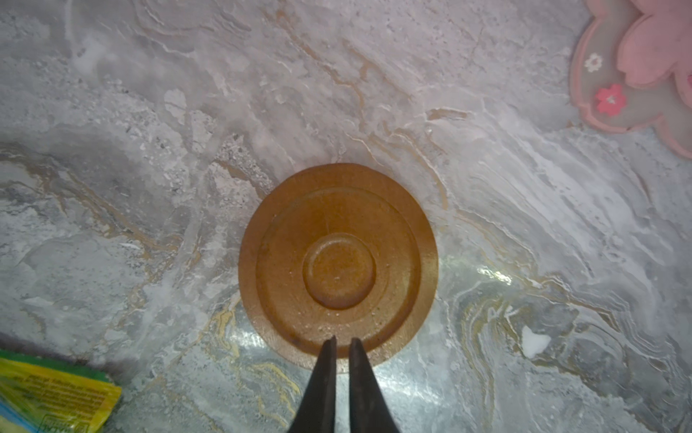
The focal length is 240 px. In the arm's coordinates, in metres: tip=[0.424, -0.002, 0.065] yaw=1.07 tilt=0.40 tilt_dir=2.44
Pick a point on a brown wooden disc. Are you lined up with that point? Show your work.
Brown wooden disc: at (337, 266)
Spot straight below the gripper: (337, 301)
Error right in the picture: about 0.000 m
Error up in the picture: about 0.018 m
Picture right, in the arm's axes = (cos(yaw), sin(yaw)) = (cos(1.07), sin(1.07)) = (0.480, 0.877)
Picture up, in the arm's axes = (-sin(yaw), cos(yaw)) = (-0.877, 0.480)
Move = error right * picture right + error up * picture up = 0.000 * (0.480, 0.877) + 0.018 * (-0.877, 0.480) = (-0.016, 0.009) m
New position = tip + move = (0.424, -0.002) + (-0.016, 0.009) = (0.408, 0.007) m
Distance to move = sqrt((-0.016)^2 + 0.009^2) = 0.018 m
Lined up (within 0.02 m)? 0.018 < 0.02, so yes
